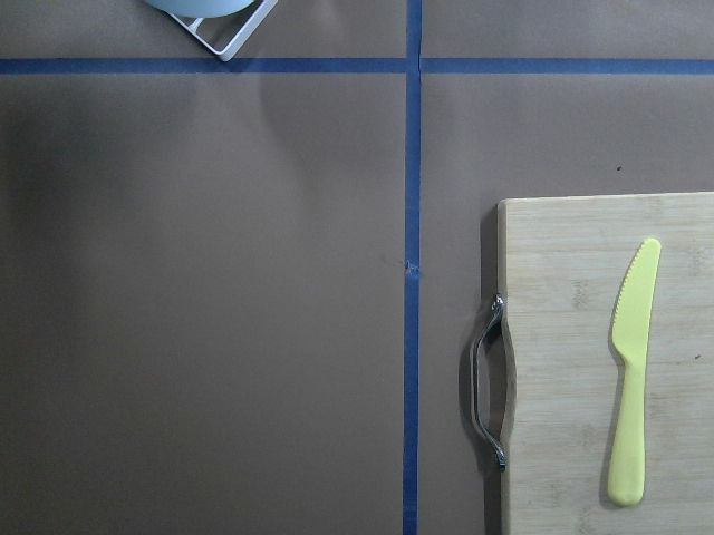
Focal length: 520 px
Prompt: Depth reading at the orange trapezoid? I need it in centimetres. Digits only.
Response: not in frame

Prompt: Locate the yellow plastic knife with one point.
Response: [630, 379]

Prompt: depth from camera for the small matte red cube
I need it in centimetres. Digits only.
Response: not in view

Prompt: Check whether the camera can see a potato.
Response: nope

